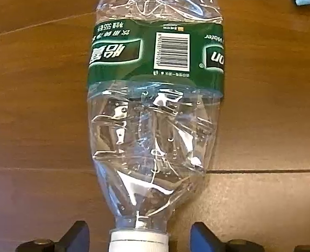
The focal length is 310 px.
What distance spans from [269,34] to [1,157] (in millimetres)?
238

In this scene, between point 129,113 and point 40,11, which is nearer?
point 129,113

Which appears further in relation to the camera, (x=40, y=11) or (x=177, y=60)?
(x=40, y=11)

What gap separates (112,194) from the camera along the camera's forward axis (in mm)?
185

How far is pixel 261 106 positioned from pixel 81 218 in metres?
0.145

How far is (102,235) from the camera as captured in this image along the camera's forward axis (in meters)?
0.202

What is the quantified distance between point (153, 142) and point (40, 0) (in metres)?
0.229

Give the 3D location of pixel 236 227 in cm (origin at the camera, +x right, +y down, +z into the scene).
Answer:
(5.0, 6.1, 18.4)

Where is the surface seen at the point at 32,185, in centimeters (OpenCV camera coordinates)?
(-9.4, 4.4, 23.0)

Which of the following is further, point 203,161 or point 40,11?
point 40,11

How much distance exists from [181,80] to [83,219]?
0.114m

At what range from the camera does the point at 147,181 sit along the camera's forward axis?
0.181 meters

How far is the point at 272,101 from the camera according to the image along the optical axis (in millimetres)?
209

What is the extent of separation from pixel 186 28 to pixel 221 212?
0.418 feet

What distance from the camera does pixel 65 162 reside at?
0.753 feet

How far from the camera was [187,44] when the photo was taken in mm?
215

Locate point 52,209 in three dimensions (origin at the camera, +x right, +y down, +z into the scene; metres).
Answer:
(-0.074, 0.059, 0.218)

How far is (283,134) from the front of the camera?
0.653 feet

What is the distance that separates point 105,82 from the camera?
21.0 cm

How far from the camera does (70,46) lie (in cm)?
27.4
